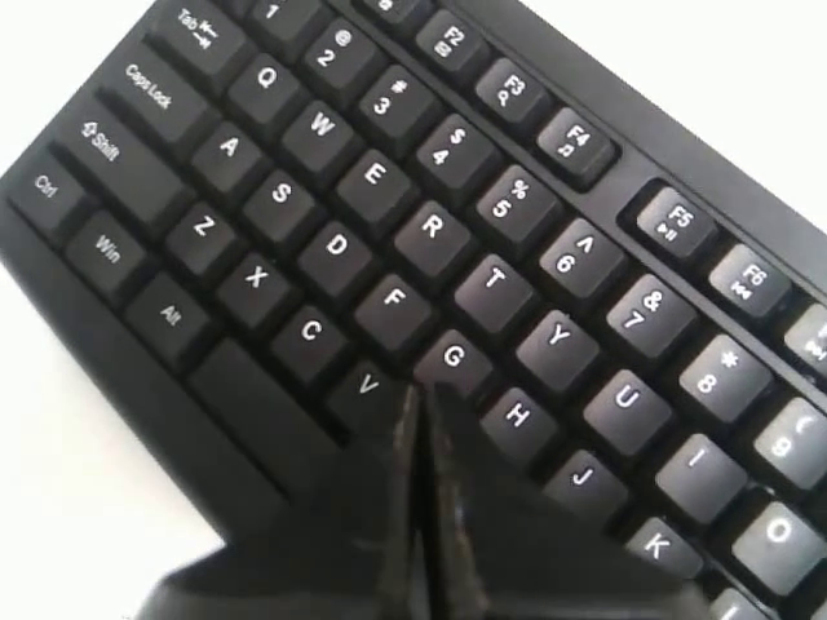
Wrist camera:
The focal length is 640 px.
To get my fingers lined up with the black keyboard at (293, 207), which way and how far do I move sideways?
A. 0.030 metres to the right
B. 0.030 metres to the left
B
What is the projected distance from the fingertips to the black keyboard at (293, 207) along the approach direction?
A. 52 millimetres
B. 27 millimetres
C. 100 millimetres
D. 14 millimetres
A
